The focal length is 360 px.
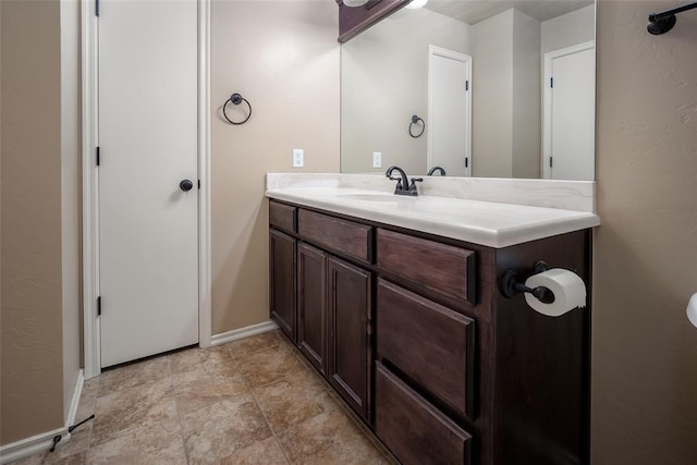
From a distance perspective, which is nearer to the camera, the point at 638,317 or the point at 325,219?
the point at 638,317

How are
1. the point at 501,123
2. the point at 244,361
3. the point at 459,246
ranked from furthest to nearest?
the point at 244,361 > the point at 501,123 > the point at 459,246

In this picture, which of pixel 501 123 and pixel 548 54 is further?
pixel 501 123

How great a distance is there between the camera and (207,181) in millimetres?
1994

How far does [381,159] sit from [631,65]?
1.35 metres

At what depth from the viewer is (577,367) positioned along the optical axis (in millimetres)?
1101

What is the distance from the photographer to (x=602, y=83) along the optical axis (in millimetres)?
1081

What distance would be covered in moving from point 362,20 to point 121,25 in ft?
4.23

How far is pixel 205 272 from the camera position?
2045 mm

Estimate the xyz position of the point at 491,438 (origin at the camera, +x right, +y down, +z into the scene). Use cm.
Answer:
(33, 48, 84)

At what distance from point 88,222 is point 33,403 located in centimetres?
78

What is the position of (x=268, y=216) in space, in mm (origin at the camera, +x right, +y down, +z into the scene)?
(-487, -99, 2217)

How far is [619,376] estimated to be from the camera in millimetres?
1081

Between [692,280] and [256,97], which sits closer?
[692,280]

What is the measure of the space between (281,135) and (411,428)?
68.5 inches

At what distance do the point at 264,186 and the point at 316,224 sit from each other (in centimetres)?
74

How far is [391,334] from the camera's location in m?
1.13

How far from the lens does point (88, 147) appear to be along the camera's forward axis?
5.48ft

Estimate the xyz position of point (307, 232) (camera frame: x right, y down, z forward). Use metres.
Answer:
(-0.19, 0.00, 1.70)

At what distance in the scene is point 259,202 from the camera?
218 centimetres

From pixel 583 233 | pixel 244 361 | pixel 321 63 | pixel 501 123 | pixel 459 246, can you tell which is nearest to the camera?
pixel 459 246

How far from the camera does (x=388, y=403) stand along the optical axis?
1157 mm

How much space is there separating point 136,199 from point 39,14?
0.83m
